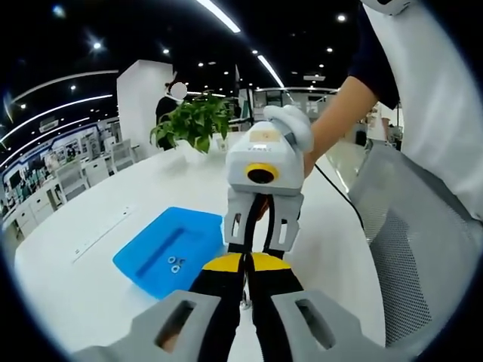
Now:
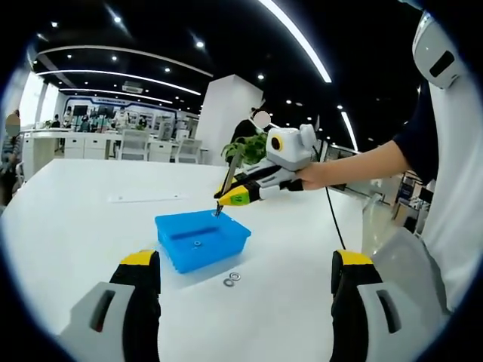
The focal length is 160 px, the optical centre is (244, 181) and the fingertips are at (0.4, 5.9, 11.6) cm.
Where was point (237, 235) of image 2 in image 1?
[210, 227]
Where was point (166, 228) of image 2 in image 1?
[131, 263]
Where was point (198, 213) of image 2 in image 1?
[154, 222]
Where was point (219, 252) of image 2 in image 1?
[203, 256]
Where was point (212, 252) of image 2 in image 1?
[196, 260]
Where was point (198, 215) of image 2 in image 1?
[156, 224]
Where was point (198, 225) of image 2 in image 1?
[161, 238]
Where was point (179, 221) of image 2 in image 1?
[140, 245]
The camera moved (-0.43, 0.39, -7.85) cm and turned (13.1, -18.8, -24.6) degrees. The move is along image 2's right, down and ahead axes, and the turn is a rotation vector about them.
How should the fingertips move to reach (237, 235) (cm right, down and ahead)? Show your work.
In image 1: (210, 227)
Lens distortion: too large to triangulate
Estimated depth ≈ 33.8 cm
Right of the camera ≈ -1.7 cm
Down from the camera ≈ 12.0 cm
Offset = (right, down, depth) − fingertips = (-1.7, 12.0, 33.8) − (0.4, 5.9, 11.6) = (-2.1, 6.1, 22.2) cm
Between the fingers? no
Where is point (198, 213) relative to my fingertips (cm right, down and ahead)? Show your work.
In image 1: (154, 222)
Lens distortion: too large to triangulate
Estimated depth ≈ 34.7 cm
Right of the camera ≈ -10.6 cm
Down from the camera ≈ 7.2 cm
Offset = (right, down, depth) − fingertips = (-10.6, 7.2, 34.7) − (0.4, 5.9, 11.6) = (-11.0, 1.3, 23.1) cm
Between the fingers? no
